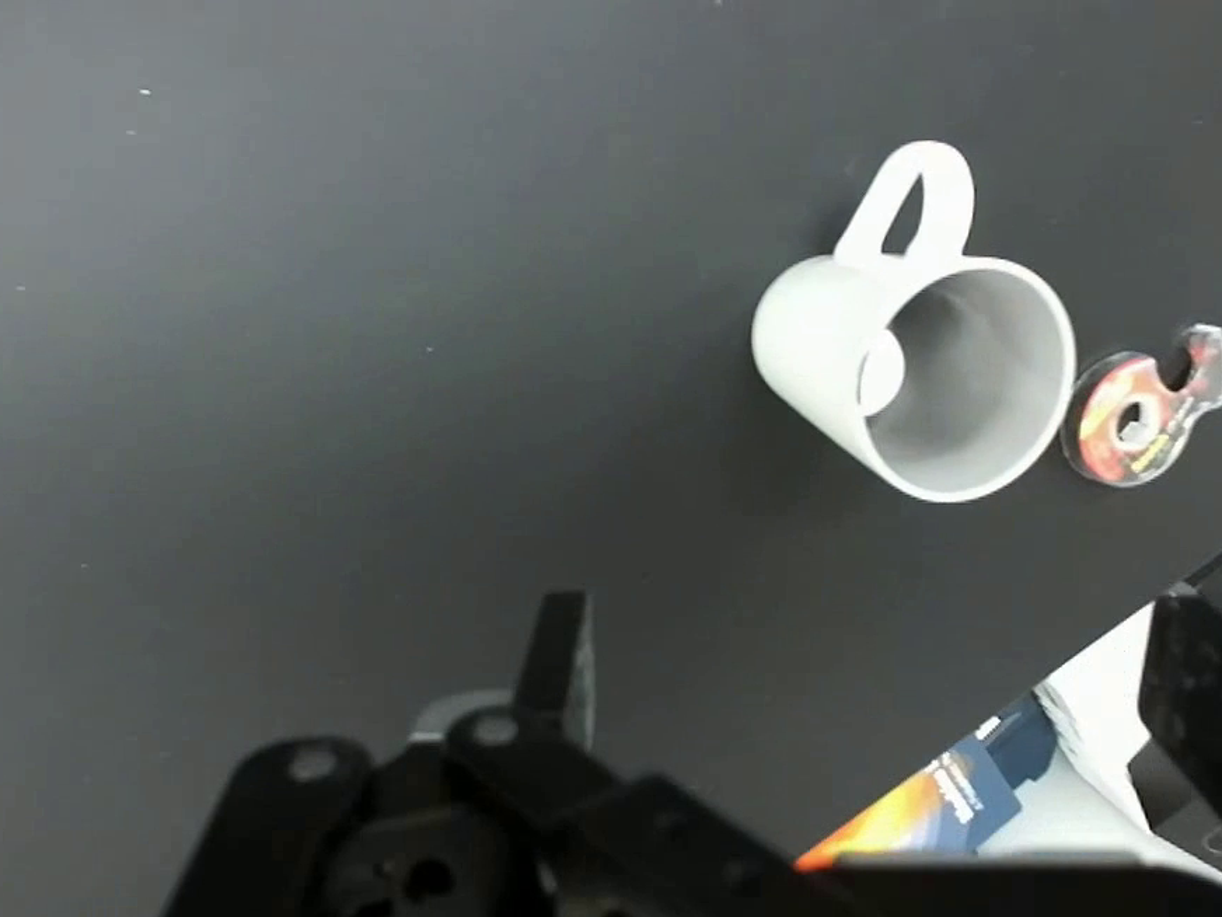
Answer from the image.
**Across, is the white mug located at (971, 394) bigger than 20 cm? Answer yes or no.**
No.

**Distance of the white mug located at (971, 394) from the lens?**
Approximately 413 mm.

